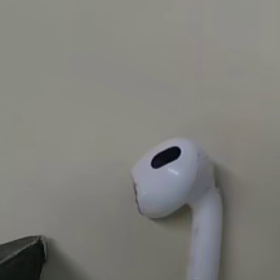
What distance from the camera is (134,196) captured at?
10.6 cm

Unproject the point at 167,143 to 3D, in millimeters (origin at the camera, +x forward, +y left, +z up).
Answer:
(103, -6, -1)

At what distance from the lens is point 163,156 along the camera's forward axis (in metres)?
0.102

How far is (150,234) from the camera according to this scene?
0.338ft

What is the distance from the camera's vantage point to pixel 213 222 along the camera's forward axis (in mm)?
99

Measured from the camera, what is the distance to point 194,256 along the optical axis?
0.096 metres

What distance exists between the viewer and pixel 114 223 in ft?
0.344

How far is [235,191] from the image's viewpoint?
4.13 inches

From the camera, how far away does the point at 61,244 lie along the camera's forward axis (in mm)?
104

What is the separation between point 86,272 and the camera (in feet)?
0.332

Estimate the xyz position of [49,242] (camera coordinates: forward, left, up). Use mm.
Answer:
(105, 19, -21)
